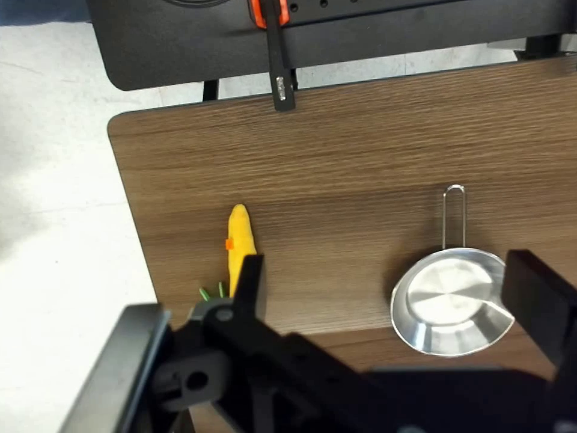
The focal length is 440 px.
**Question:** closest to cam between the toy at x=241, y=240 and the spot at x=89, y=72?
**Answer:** I'd say the toy at x=241, y=240.

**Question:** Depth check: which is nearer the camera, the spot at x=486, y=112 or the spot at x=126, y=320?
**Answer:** Closer: the spot at x=126, y=320

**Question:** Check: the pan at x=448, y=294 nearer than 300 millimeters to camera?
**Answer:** no

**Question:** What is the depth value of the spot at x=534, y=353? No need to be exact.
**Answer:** Around 513 millimeters.

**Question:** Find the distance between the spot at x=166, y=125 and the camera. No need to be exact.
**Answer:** The depth is 427 millimeters.

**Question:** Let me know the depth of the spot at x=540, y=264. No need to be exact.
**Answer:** Looks like 141 millimeters.

